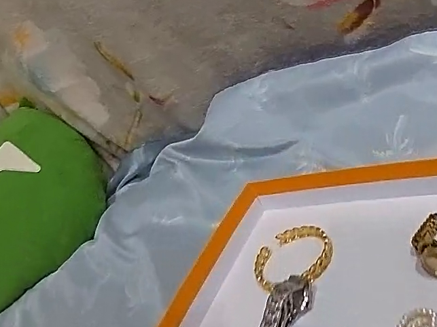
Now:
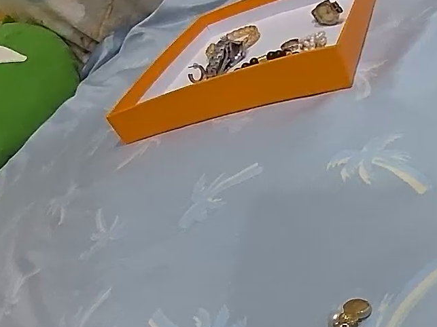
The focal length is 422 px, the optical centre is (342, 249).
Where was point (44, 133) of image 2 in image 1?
[60, 288]
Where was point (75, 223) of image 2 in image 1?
out of view
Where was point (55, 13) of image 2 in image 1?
[73, 111]
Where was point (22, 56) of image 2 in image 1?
[35, 165]
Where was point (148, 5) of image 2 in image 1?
[185, 120]
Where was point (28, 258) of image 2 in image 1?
out of view
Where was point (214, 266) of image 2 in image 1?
out of view
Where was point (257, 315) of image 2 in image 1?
out of view
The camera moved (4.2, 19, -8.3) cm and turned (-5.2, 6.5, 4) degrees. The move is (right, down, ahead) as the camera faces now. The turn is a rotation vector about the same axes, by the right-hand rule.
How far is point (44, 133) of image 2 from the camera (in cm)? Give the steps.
Same point in image 1: (60, 288)
Lens distortion: too large to triangulate
Estimated depth ≈ 44.7 cm
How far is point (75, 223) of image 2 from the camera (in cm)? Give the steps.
Same point in image 1: out of view, so can't triangulate
Estimated depth ≈ 25.8 cm
